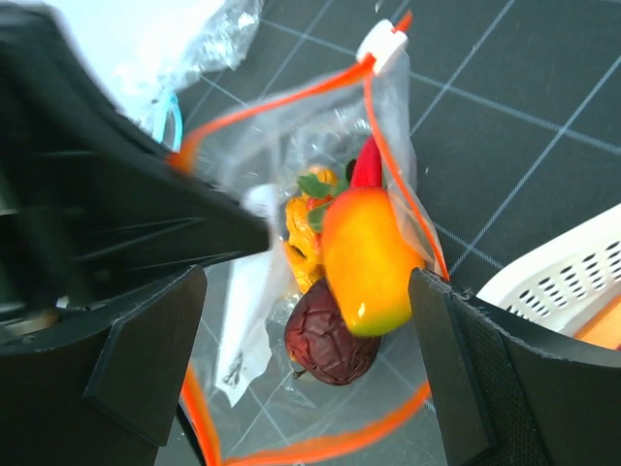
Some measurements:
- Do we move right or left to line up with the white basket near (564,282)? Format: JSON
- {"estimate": "right"}
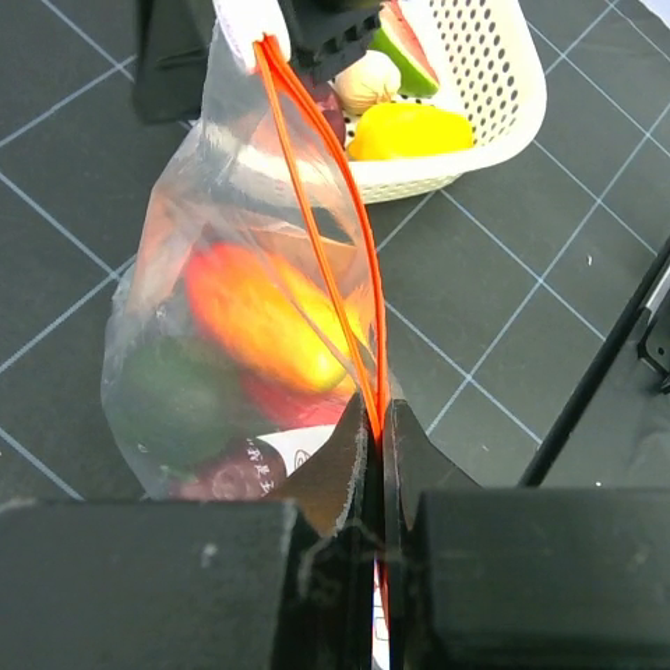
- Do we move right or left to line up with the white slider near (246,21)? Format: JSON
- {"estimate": "left"}
